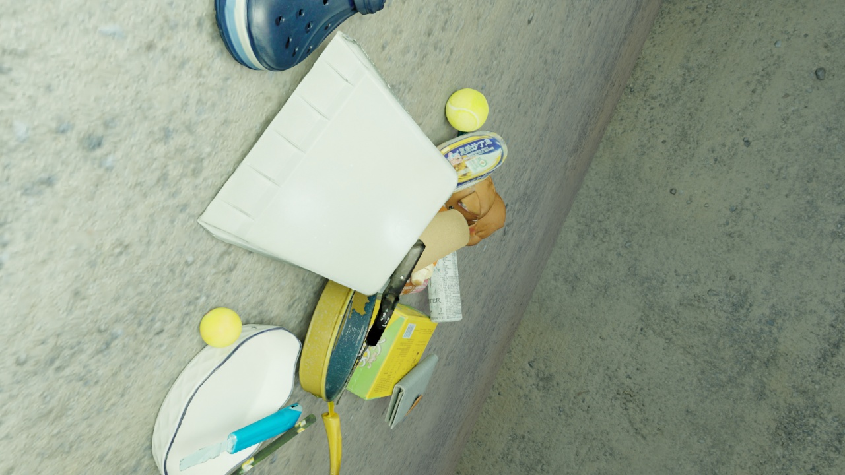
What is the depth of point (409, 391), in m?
1.12
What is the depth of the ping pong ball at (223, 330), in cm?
60.8
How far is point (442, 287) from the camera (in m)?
1.08
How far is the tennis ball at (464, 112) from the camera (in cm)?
92.8
